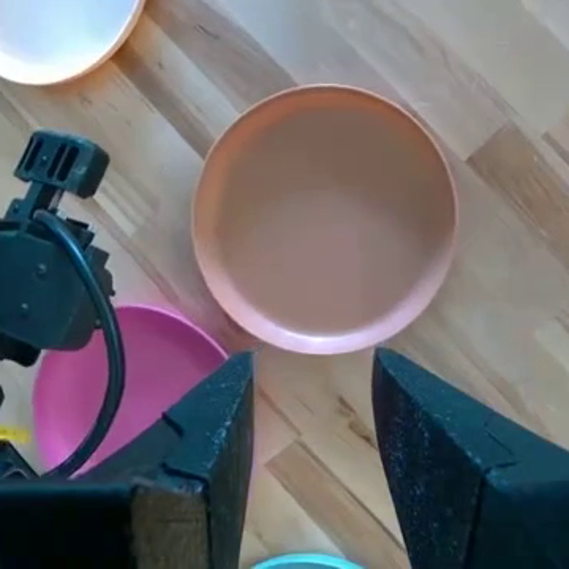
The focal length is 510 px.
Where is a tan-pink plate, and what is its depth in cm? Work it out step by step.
Pixel: (324, 203)
Edge pixels: (324, 86), (324, 353)
Apparent size = 353 - 86 = 267 px
Actual size: about 18.7 cm
Depth = focal length * actual size / apparent size = 510 * 18.7 / 267 = 35.7 cm
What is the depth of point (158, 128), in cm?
39.6
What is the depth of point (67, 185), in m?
0.289
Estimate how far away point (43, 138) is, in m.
0.305
